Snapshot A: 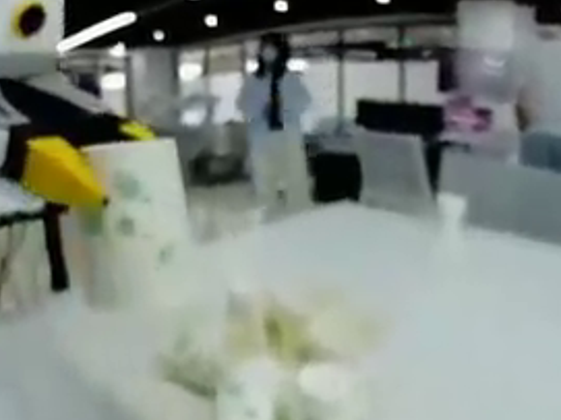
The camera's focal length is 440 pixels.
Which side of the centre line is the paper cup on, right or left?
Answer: left
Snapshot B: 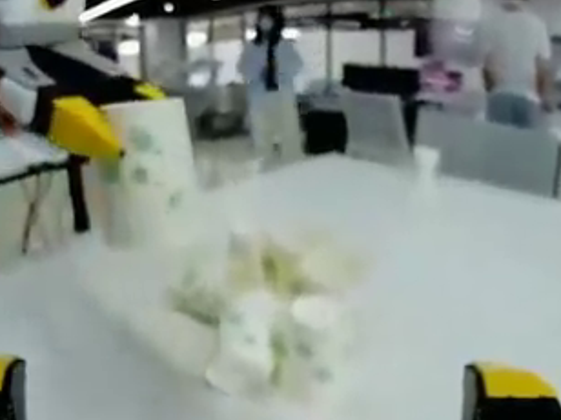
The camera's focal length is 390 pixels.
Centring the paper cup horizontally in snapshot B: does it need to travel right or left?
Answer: right
